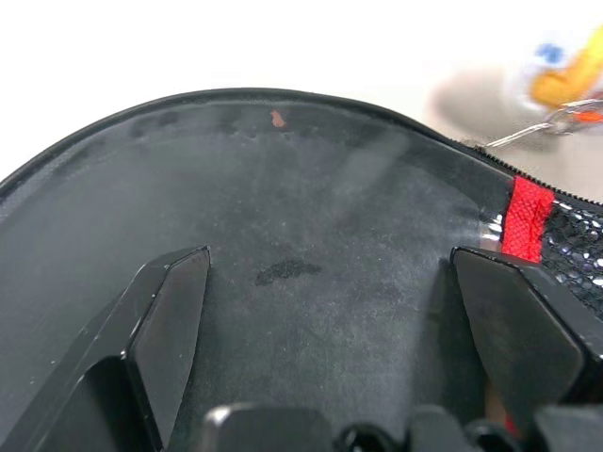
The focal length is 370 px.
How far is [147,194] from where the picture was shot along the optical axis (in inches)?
4.83

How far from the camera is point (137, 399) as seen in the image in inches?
2.40

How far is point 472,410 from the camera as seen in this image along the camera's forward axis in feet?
0.280

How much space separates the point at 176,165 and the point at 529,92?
0.450 feet

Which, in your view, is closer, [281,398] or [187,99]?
[281,398]

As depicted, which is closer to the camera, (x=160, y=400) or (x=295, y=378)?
(x=160, y=400)

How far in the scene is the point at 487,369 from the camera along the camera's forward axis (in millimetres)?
85

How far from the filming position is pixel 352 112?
13.8cm

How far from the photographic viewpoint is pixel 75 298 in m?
0.101

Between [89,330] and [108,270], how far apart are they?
0.161ft

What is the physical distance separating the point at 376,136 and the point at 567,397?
0.097m

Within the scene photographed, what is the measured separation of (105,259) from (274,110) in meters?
0.079

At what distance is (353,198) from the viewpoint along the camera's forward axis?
4.79 inches

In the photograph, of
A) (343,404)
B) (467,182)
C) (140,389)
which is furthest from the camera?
(467,182)

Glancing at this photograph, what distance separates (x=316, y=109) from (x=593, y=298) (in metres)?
0.104

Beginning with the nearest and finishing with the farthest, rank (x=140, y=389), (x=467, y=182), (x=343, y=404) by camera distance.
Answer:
(x=140, y=389) → (x=343, y=404) → (x=467, y=182)

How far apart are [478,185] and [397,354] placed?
0.198ft

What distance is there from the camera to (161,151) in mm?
133

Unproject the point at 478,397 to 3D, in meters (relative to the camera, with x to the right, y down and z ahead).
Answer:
(0.042, 0.040, 0.087)

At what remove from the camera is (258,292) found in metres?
0.104

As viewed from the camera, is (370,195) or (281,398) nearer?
(281,398)

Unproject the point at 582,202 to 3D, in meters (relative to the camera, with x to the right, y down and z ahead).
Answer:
(0.082, -0.007, 0.107)

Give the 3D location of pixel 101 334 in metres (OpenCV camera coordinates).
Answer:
(-0.033, 0.018, 0.061)
